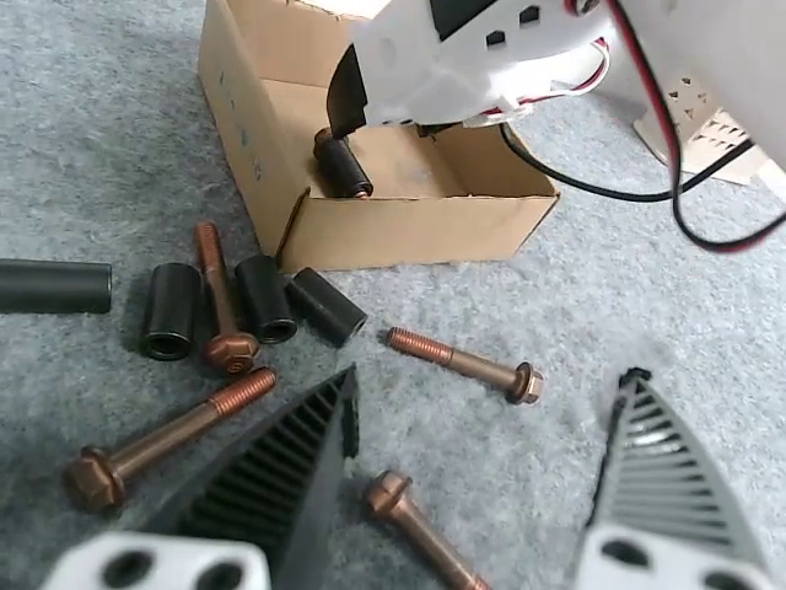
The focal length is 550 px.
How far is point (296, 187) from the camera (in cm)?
21.7
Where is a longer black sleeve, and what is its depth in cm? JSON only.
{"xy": [48, 284], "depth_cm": 18.8}
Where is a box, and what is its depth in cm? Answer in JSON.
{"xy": [393, 234], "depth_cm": 25.8}
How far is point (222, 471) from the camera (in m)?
0.092
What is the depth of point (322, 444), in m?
0.103
